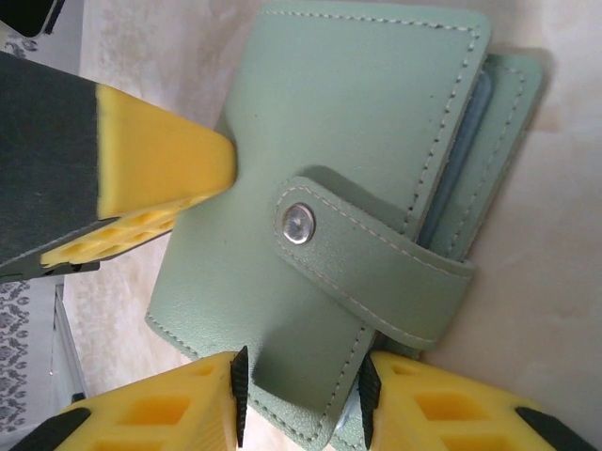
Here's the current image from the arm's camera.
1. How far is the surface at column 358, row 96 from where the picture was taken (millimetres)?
It's roughly 85 millimetres from the lens.
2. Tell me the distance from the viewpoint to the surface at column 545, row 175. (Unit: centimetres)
Looks like 7.0 centimetres.
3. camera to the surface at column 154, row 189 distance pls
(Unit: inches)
It's roughly 3.9 inches from the lens.
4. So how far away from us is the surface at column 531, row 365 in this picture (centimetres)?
I'd estimate 7.2 centimetres.
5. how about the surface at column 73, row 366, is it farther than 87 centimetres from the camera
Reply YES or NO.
NO
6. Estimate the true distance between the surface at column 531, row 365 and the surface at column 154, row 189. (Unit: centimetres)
About 9.6 centimetres.
